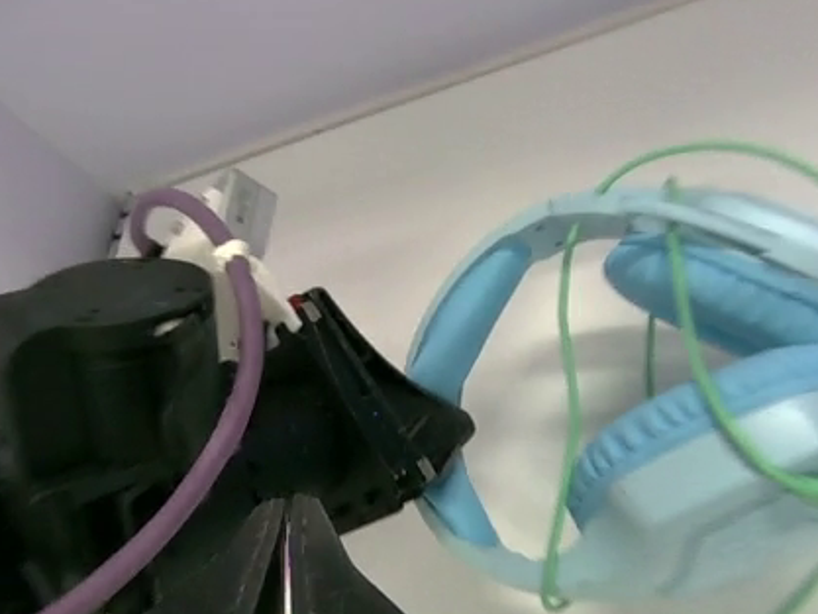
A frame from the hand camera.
Prompt: Looking down the gripper's axis, how far ahead of the tips is the headphones in millimetres? Digits only.
Response: 53

Prompt: Tell me how far the end effector's fingertips are from the ear cup located at [779, 373]. In millimetres, please. Digits only.
Response: 174

Prompt: How far sideways must you move the gripper to be aligned with the headphones in millimetres? Digits only. Count right as positive.
Response: 136

